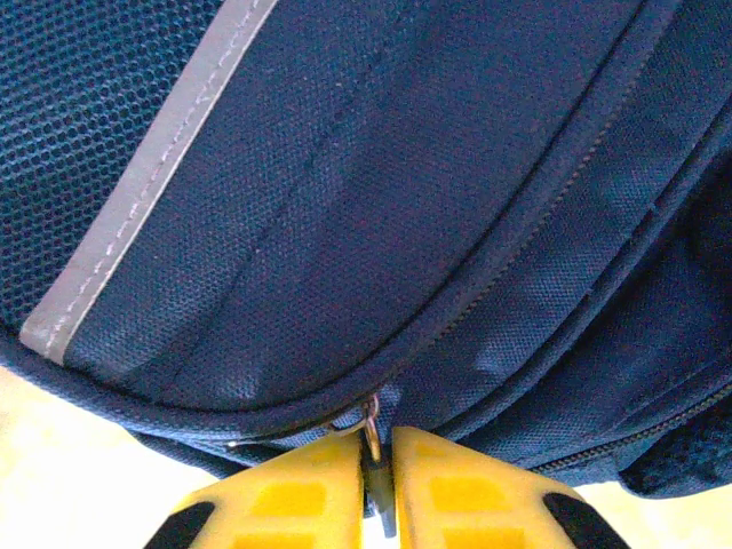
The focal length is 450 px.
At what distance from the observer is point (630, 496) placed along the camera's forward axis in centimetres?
16.2

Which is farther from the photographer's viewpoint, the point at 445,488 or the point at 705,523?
the point at 705,523

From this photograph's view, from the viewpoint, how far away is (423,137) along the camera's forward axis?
8.7cm

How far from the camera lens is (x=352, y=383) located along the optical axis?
8.6 centimetres

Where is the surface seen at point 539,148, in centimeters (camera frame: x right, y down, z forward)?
(3.4, -2.5, 8.8)

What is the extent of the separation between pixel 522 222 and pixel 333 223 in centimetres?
3.7

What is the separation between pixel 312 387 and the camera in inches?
3.45

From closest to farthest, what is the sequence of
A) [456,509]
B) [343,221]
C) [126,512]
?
1. [456,509]
2. [343,221]
3. [126,512]

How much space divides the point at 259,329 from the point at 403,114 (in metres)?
0.050

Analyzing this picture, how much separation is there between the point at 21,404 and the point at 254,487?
19.8cm

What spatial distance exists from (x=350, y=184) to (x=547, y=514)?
0.062 m

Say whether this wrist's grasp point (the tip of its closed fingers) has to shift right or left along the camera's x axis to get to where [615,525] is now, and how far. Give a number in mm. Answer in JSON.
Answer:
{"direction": "right", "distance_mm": 89}

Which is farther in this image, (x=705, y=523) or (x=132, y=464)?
(x=132, y=464)

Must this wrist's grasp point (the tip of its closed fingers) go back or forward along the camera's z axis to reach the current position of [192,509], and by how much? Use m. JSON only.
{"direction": "back", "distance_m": 0.031}

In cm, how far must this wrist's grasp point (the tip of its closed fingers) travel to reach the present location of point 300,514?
3.4

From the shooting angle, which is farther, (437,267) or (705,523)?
(705,523)

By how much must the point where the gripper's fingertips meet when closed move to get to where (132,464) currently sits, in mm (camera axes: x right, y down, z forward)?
(-105, 46, 99)

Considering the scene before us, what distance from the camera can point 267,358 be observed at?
0.287 ft

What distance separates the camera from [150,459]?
0.191 metres

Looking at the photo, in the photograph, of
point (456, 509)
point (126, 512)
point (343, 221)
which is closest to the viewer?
point (456, 509)

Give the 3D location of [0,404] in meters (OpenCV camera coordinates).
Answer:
(-0.171, 0.060, 0.205)

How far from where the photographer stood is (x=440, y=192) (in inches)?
3.48

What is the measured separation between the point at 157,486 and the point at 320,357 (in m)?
0.150

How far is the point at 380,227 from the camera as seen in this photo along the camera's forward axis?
3.43 inches

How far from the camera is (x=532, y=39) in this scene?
0.088 metres

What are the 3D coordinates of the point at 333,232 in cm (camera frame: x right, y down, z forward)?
(-0.7, -0.8, 8.6)

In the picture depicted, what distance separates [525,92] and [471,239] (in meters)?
0.031
